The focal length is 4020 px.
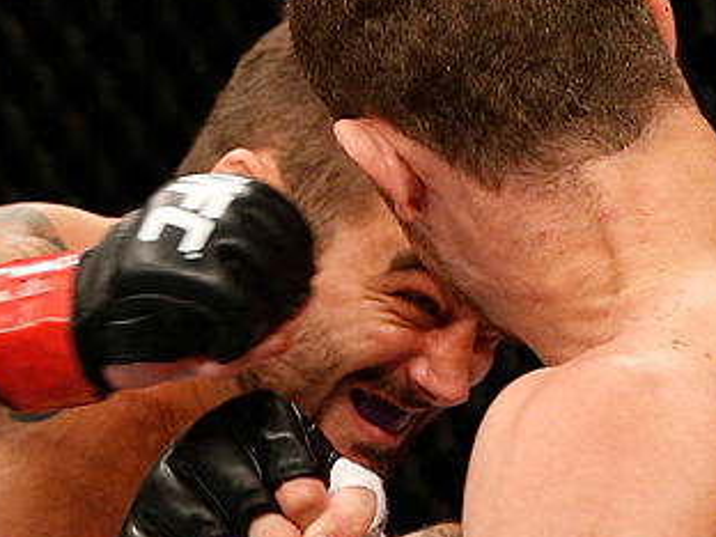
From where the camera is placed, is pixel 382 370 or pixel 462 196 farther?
pixel 382 370

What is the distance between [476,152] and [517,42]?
0.21ft

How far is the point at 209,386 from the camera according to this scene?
265 cm

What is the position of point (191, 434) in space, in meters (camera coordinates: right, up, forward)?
(-0.09, -0.09, 2.24)

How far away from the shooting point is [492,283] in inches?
75.3

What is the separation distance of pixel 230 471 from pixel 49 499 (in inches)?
11.1

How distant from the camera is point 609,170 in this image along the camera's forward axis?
1809 millimetres

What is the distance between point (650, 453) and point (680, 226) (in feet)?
0.74

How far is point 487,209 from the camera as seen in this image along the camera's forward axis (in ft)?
6.10

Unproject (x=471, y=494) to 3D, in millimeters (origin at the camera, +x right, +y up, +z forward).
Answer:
(47, -94, 1681)

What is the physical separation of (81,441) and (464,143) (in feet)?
2.29

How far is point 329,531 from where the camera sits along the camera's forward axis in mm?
2120

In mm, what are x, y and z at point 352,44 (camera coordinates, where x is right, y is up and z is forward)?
(-3, 106, 1906)

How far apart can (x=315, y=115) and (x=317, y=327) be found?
0.45 ft

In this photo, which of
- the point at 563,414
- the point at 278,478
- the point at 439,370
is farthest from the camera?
the point at 439,370

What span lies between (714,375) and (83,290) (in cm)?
51

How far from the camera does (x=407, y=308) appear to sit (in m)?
2.59

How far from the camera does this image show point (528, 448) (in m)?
1.64

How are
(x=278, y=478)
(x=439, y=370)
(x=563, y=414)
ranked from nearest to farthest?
1. (x=563, y=414)
2. (x=278, y=478)
3. (x=439, y=370)

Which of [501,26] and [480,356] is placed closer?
[501,26]

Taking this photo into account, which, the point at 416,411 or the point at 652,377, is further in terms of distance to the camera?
the point at 416,411

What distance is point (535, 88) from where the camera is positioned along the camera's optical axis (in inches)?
71.1

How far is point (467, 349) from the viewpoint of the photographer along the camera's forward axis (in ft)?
8.58
